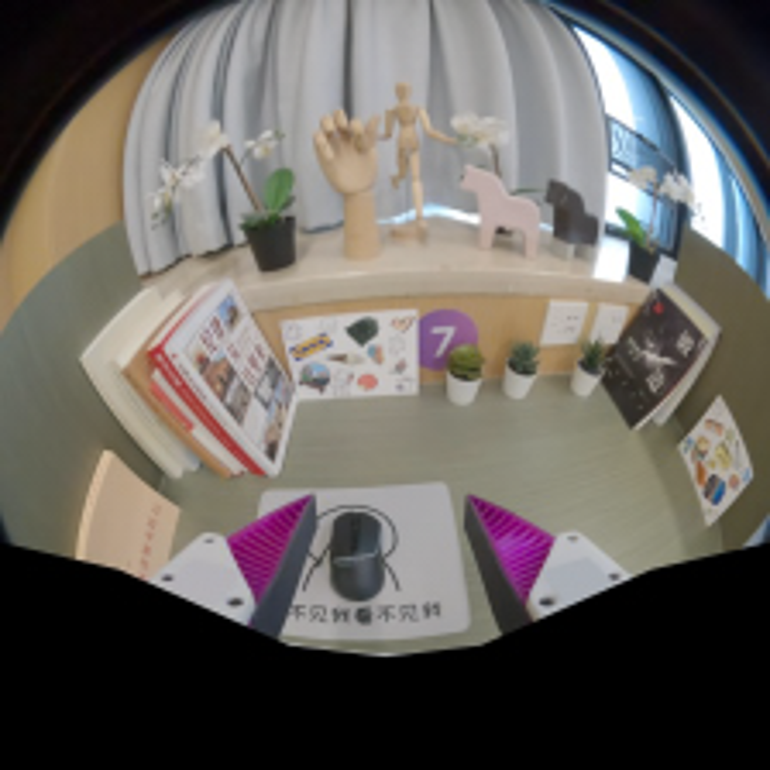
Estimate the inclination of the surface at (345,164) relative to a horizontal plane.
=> 84 degrees
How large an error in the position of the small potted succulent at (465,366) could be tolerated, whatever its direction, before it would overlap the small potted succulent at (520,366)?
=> 4.5 centimeters
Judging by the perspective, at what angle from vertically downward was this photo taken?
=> 47 degrees
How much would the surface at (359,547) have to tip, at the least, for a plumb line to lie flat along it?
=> 72 degrees
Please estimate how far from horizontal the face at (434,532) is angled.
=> 1 degree
